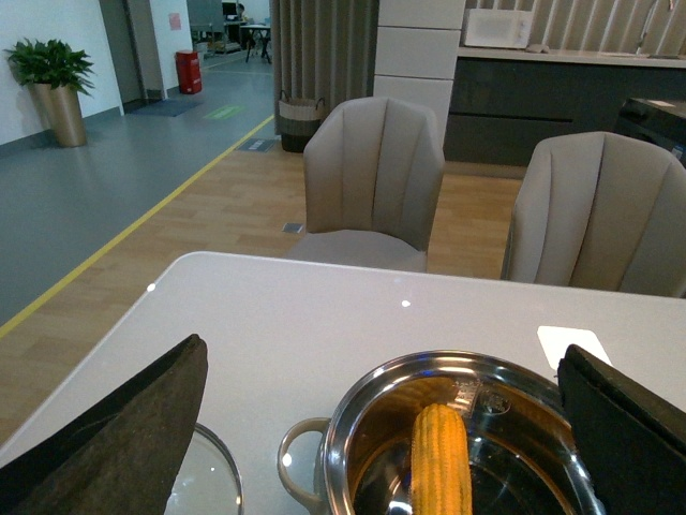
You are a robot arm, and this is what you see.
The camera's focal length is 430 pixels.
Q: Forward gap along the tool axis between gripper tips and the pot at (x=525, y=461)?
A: That'd be 16.8 cm.
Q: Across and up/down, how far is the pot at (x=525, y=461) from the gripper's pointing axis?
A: Shift 15.9 cm to the right and 28.1 cm down.
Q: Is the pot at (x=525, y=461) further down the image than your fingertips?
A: Yes.
